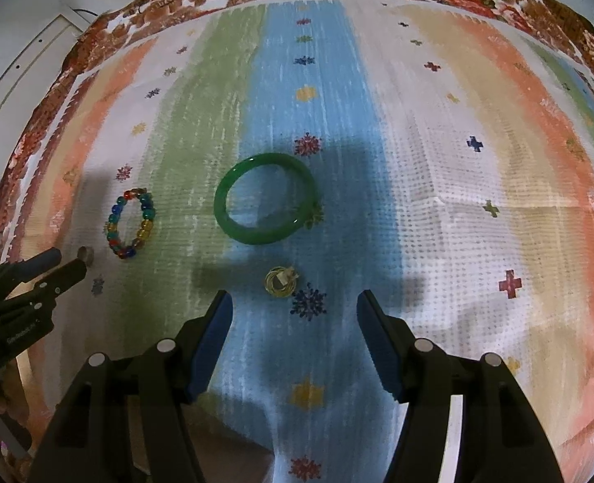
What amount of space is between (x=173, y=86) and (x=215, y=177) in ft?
0.574

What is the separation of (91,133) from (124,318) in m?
0.287

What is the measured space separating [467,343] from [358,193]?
0.128 meters

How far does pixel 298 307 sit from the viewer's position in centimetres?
15.4

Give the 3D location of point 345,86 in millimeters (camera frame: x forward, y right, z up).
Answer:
(203, 45, 145)

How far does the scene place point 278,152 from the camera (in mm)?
192

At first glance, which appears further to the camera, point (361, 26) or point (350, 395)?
point (361, 26)

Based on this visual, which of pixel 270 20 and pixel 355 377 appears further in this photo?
pixel 270 20

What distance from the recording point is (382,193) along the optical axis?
16.8 centimetres

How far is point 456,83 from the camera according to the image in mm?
190

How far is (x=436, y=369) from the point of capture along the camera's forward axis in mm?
63

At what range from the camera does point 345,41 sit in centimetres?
23.0

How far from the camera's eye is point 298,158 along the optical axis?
7.35 inches

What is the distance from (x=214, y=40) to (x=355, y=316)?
0.396 metres

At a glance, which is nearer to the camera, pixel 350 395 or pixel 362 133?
pixel 350 395

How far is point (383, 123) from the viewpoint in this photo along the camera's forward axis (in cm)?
18.4

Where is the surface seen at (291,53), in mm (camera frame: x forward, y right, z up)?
(232, -6, 215)

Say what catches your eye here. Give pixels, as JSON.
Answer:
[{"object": "small gold ring", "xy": [280, 281]}, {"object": "green bangle", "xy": [267, 203]}, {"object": "bead bracelet", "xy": [131, 223]}]
